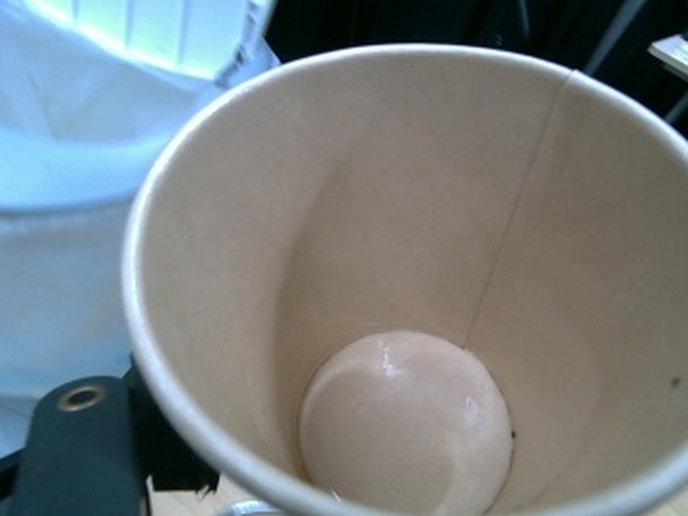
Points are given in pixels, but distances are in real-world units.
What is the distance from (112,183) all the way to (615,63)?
2081 millimetres

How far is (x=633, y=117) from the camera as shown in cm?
7.8

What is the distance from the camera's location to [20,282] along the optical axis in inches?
7.83

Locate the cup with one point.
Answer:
(446,280)

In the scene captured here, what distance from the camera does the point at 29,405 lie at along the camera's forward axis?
0.308 m

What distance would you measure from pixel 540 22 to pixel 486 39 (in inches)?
15.60

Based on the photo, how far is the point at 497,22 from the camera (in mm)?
1568

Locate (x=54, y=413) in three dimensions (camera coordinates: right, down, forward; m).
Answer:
(-0.039, 0.021, 0.064)

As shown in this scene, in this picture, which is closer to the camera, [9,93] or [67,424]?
[67,424]

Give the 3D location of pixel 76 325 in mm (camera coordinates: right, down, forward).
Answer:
(-127, 32, 226)

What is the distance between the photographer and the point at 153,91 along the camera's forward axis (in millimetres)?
300

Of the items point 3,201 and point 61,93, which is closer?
point 3,201

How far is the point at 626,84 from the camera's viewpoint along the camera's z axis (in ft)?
5.755

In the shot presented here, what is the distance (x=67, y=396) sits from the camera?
0.067 metres

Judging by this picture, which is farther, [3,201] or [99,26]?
[99,26]

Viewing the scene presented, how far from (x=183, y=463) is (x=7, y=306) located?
18.4 centimetres

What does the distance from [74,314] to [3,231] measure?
0.062m

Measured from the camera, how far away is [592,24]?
177.6cm
